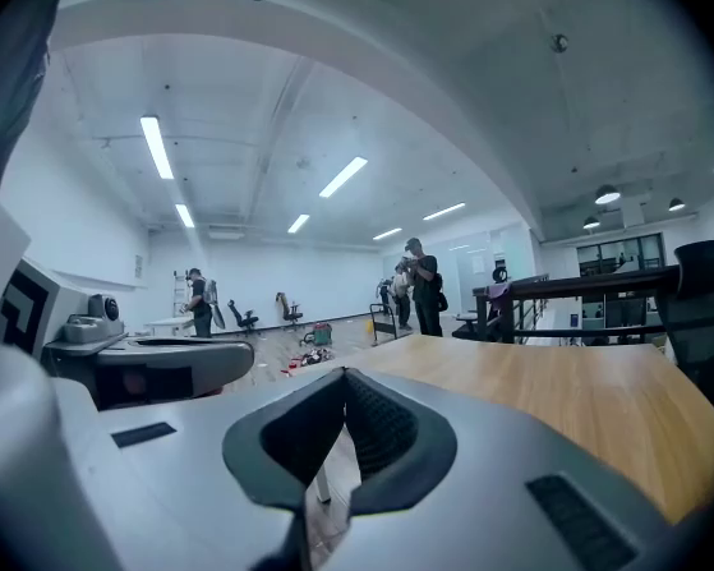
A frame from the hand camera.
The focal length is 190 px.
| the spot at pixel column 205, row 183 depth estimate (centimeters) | 298 |
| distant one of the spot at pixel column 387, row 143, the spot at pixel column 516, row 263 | spot at pixel column 516, row 263 |
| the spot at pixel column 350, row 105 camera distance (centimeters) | 207 |
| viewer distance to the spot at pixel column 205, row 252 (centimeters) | 458 |
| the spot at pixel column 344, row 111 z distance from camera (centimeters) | 217 |
